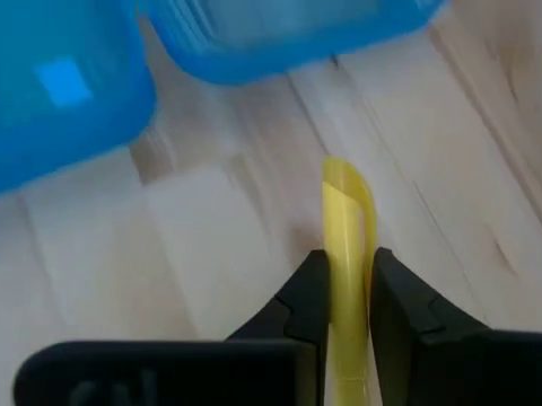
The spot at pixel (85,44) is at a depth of 6.9 inches.
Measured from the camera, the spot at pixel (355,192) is 4.0 inches away.
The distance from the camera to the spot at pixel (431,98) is 6.7 inches.
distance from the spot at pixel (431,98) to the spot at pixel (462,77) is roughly 0.9 inches
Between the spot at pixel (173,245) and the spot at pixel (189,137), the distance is 1.9 inches.
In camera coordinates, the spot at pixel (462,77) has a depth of 6.8 inches.
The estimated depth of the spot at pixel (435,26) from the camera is 7.2 inches.
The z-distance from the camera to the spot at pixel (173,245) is 5.9 inches.
